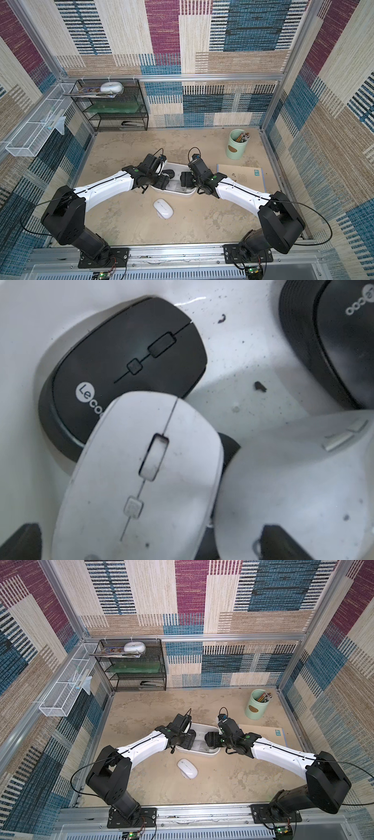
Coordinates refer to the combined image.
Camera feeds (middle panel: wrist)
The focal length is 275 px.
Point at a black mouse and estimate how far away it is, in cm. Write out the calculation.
Position in the image: (127, 357)
Edges: (39, 419), (196, 328)
Size in pixels = sqrt((196 - 39)^2 + (419 - 328)^2) = 181 px
Real size: about 9.2 cm
Distance from the camera = focal length * real size / size in pixels = 275 * 9.2 / 181 = 14.0 cm
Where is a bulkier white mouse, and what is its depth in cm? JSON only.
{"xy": [305, 493], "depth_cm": 11.3}
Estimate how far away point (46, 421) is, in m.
0.137
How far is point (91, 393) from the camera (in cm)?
13.3
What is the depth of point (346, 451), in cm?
11.4
